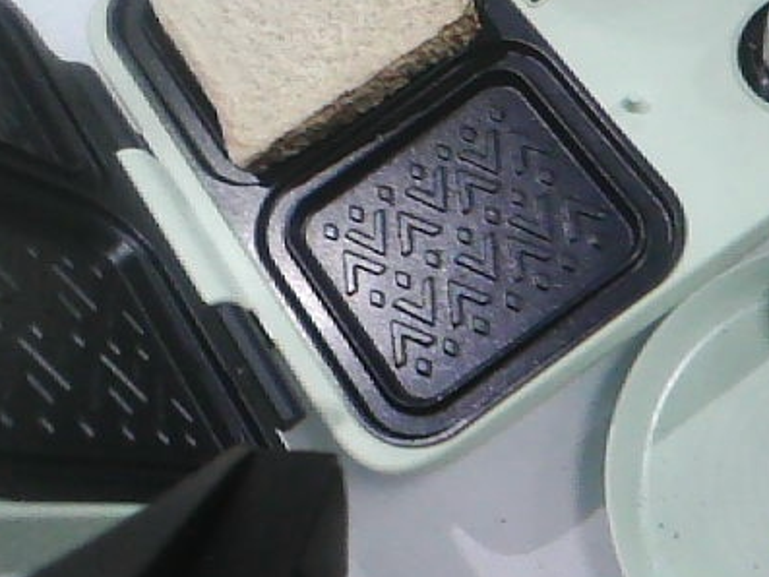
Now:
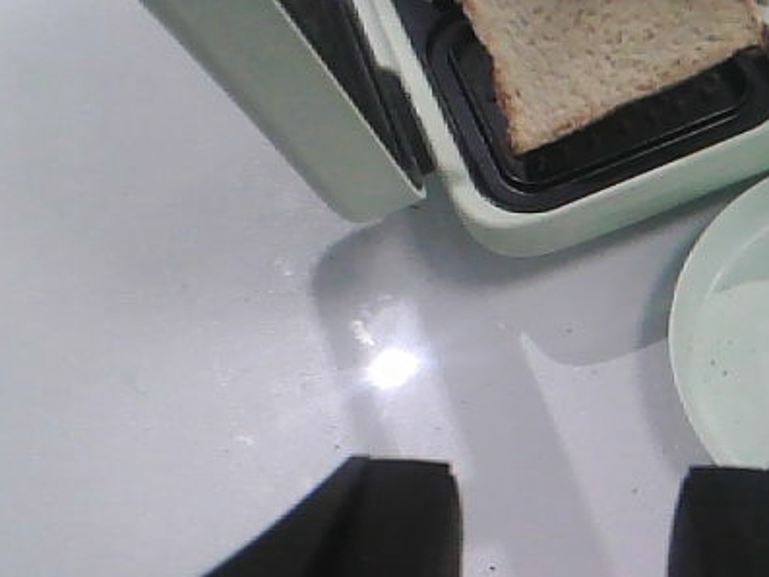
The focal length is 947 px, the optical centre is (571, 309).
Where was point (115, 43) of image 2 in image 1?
out of view
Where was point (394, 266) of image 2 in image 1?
hidden
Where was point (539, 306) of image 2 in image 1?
[464, 492]
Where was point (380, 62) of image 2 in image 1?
[206, 296]
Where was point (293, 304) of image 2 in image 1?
hidden
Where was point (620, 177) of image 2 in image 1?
[522, 377]
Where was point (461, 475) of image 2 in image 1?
out of view
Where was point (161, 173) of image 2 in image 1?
out of view
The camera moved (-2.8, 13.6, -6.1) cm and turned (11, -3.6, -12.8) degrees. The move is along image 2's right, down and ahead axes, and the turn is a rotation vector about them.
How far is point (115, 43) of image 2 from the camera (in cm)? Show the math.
Match in image 1: out of view, so can't triangulate
Depth ~ 53.6 cm
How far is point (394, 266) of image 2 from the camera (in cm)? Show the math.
Match in image 1: hidden, so can't triangulate
Depth ~ 44.1 cm
